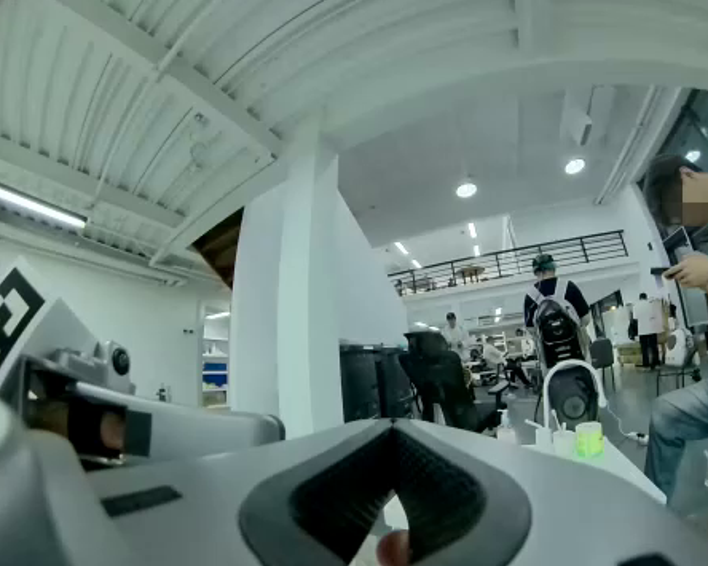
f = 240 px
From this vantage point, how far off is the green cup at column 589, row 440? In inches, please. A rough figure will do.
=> The camera is 18 inches from the green cup at column 589, row 440.
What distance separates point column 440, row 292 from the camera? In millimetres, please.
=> Around 6209 millimetres.
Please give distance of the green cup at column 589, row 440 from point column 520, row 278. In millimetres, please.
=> Roughly 6014 millimetres in a straight line.
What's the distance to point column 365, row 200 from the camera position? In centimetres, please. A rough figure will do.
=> It's 672 centimetres away.
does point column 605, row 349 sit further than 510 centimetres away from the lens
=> nope
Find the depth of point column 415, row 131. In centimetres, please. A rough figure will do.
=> Roughly 470 centimetres from the viewpoint.
